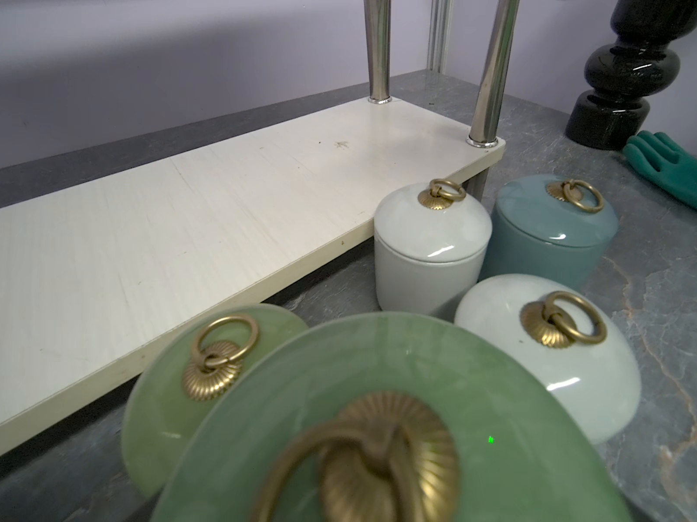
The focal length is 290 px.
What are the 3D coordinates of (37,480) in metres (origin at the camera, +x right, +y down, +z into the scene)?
(-0.167, 0.111, 0.179)

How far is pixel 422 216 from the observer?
0.551 ft

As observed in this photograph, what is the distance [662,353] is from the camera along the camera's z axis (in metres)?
0.185

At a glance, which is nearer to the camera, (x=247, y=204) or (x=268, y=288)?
(x=268, y=288)

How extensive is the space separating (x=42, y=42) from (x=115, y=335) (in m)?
0.505

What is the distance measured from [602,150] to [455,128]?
264 millimetres

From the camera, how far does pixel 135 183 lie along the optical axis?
266mm

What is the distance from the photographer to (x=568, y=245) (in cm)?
16.3

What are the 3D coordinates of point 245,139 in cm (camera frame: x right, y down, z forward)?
(-10.4, -11.8, 31.6)

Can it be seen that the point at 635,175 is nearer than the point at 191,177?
No

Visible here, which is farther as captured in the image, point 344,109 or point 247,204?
point 344,109

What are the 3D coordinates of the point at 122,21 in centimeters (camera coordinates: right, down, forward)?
(-32.4, -32.6, 45.8)

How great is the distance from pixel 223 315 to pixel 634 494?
0.742 ft

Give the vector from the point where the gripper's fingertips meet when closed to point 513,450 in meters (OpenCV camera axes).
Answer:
(0.020, -0.017, -0.044)

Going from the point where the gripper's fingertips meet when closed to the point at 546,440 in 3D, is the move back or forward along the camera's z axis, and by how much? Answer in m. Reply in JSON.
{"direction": "back", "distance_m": 0.042}

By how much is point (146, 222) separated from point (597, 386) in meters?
0.280

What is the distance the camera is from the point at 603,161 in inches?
14.41

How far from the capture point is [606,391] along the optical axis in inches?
4.24

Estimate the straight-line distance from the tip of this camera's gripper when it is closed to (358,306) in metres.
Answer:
0.142

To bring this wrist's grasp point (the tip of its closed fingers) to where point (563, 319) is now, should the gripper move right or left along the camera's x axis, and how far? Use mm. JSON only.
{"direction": "right", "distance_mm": 83}

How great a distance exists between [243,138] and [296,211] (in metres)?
0.148

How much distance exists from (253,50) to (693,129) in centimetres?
72.0

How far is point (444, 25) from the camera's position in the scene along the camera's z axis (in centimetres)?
66.2

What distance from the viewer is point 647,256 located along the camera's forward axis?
24.7 cm

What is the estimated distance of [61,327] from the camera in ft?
0.549

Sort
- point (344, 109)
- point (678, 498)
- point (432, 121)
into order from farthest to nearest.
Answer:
1. point (344, 109)
2. point (432, 121)
3. point (678, 498)

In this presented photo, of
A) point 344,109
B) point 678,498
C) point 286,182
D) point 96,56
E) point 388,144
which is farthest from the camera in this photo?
point 96,56
